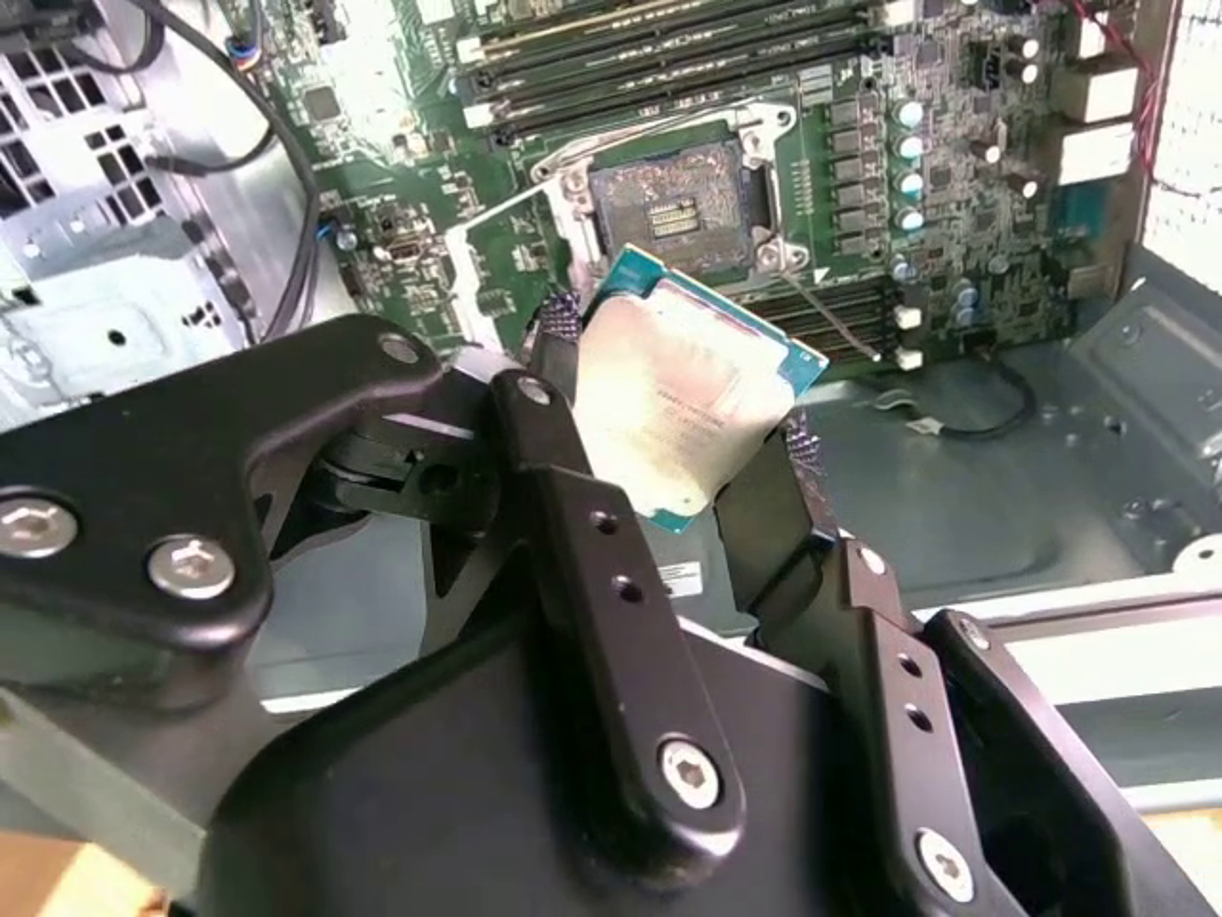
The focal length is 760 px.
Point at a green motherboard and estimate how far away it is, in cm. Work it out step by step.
Position in the image: (867, 157)
Endpoints: (319, 185), (1110, 185)
Apparent size = 1110 - 319 = 791 px
Actual size: about 30.4 cm
Depth = focal length * actual size / apparent size = 760 * 30.4 / 791 = 29.2 cm
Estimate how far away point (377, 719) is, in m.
0.061
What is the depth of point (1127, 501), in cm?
24.6
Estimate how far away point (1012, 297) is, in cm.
32.2
